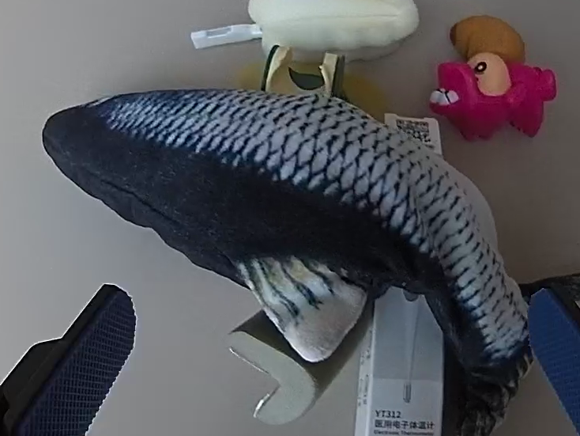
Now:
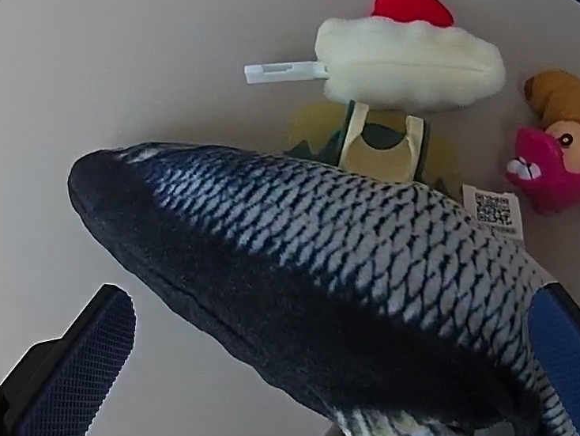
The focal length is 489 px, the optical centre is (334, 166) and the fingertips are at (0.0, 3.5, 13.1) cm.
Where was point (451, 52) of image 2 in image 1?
[365, 0]
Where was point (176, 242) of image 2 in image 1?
[120, 152]
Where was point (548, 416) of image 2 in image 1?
[463, 297]
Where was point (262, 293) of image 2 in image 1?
[184, 178]
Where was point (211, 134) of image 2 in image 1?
[162, 85]
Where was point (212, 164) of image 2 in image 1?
[153, 95]
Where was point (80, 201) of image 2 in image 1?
[50, 142]
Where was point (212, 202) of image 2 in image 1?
[150, 118]
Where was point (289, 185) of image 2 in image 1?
[212, 100]
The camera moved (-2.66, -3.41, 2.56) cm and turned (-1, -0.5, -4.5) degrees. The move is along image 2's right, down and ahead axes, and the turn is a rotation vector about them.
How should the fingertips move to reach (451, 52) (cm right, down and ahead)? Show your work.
In image 1: (365, 0)
Lens distortion: small
Corrected for the turn = (365, 0) rotated by (1, 0.5, 4.5) degrees = (383, -7)
Disparity in x = 383 - 451 = -68 px
Pixels from centre = 383 - 334 = 49 px
Depth = (focal length * move right - pixels from centre * move ahead) / disparity = (489 * (-2.66) - 49 * 2.56) / (-68) = (-1300.74 - 125.44) / (-68) = -1426.18 / (-68) = 21.0 cm
Right of the camera: about 5.2 cm
Down from the camera: about -5.0 cm
Offset = (right, down, depth) - fingertips = (5.2, -5.0, 21.0) - (0.0, 3.5, 13.1) = (5.2, -8.5, 7.9) cm
Would closing now pinch that exact spot? no
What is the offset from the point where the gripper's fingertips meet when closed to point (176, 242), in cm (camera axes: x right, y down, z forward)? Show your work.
In image 1: (120, 152)
Lens distortion: significant, but it mostly cancels in the depth
Corrected for the turn = (120, 152) rotated by (1, 0.5, 4.5) degrees = (127, 127)
Disparity in y = 127 - 242 = -115 px
Pixels from centre = 127 - 166 = -39 px
Depth = (focal length * move down - pixels from centre * move ahead) / disparity = (489 * (-3.41) - (-39) * 2.56) / (-115) = (-1667.49 - (-99.84)) / (-115) = -1567.65 / (-115) = 13.6 cm
Right of the camera: about -4.6 cm
Down from the camera: about 2.2 cm
Offset = (right, down, depth) - fingertips = (-4.6, 2.2, 13.6) - (0.0, 3.5, 13.1) = (-4.6, -1.3, 0.5) cm
Would closing now pinch that exact spot? maybe
